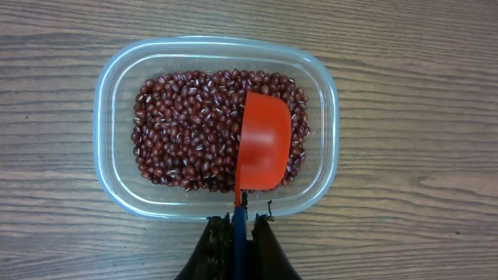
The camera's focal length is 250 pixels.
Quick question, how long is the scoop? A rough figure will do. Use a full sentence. The true length of the scoop, not its pixel size, is 54mm.
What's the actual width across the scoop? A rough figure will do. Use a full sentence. The span of the scoop from edge to edge is 28mm.
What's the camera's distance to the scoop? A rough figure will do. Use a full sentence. The picture puts the scoop at a depth of 133mm.
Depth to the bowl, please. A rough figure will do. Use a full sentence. The distance between the lens and the bowl is 161mm.
